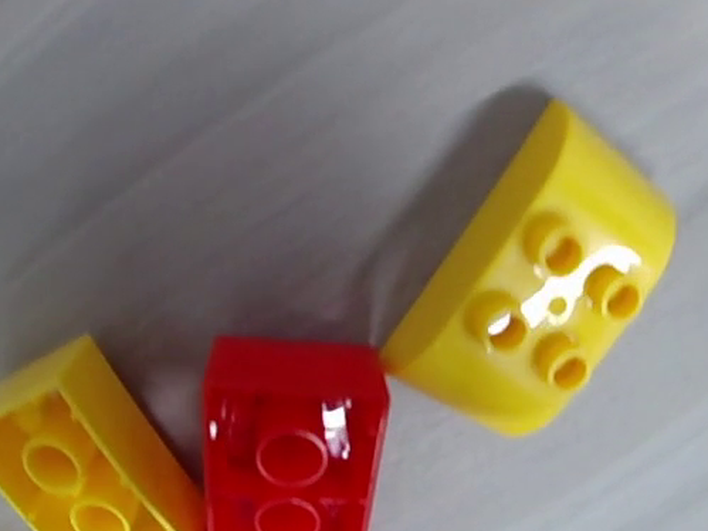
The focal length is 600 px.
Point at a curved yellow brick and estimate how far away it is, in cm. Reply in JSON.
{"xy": [532, 286], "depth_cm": 9.7}
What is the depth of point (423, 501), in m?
0.136
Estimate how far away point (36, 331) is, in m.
0.113
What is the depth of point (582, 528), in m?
0.146
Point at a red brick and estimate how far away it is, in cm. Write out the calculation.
Pixel: (295, 501)
Endpoints: (204, 478), (375, 487)
Span in pixels = √((375 − 204)² + (487 − 478)²) = 171 px
True span ≈ 3.1 cm
Depth = focal length × true span / span in pixels = 600 × 3.1 / 171 = 10.9 cm
